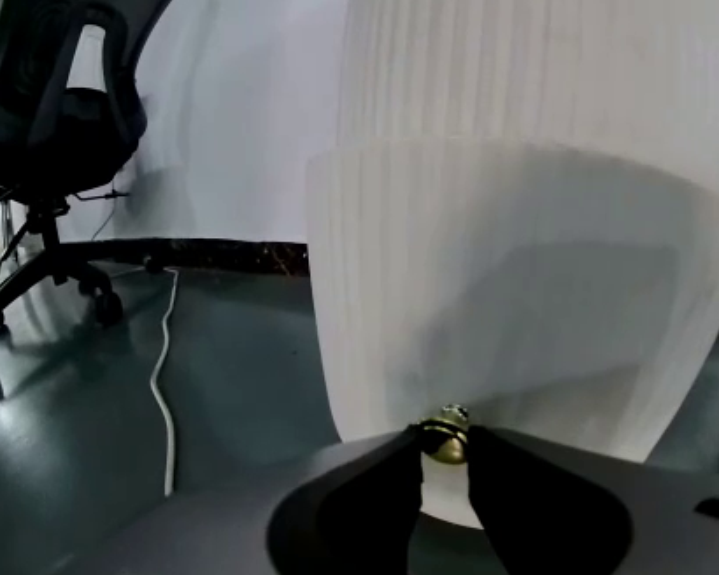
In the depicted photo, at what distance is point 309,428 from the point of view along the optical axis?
273 mm

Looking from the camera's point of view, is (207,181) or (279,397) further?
(207,181)

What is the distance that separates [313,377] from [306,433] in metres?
0.090

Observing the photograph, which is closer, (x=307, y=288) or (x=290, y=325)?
(x=290, y=325)

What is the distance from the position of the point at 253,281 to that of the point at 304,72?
1.664ft

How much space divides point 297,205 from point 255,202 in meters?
0.133

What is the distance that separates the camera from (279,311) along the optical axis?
0.533 m

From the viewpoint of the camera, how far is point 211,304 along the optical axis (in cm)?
58.4

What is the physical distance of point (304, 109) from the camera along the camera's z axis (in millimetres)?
562

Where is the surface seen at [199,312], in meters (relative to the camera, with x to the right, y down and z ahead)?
(-0.337, 0.048, 0.547)

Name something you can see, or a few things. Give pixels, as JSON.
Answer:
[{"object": "brass knob", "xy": [442, 435]}]

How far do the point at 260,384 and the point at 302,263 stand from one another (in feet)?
1.280

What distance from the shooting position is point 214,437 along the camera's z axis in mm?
265

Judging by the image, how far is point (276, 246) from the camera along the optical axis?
703 mm

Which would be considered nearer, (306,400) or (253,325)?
(306,400)

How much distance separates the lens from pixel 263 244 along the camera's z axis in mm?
718

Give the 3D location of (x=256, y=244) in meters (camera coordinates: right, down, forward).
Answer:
(-0.277, -0.115, 0.729)

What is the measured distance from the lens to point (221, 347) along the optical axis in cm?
42.7
